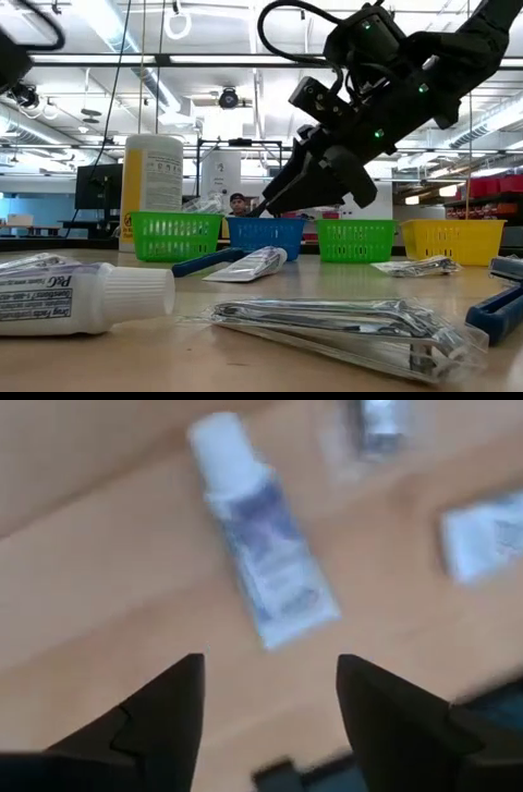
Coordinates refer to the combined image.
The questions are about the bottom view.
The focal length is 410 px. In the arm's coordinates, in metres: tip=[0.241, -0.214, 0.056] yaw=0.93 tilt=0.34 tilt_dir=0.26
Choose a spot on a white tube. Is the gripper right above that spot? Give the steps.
White tube: pixel (261, 551)
Spot straight below the gripper: (217, 566)
Error right in the image ≈ 0.014 m
Error up in the image ≈ 0.009 m
Image right, in the arm's axes = (cos(yaw), sin(yaw)) = (cos(0.93), sin(0.93)) = (0.598, 0.802)
Image up, in the arm's axes = (-sin(yaw), cos(yaw)) = (-0.802, 0.598)
Move = error right × image right + error up × image up = 0.014 × (0.598, 0.802) + 0.009 × (-0.802, 0.598) = (0.001, 0.017) m
Target = tip + move = (0.241, -0.214) + (0.001, 0.017) = (0.242, -0.197) m
Distance to move = √(0.001² + 0.017²) = 0.017 m
Lined up (within 0.02 m)? 0.017 < 0.02, so yes
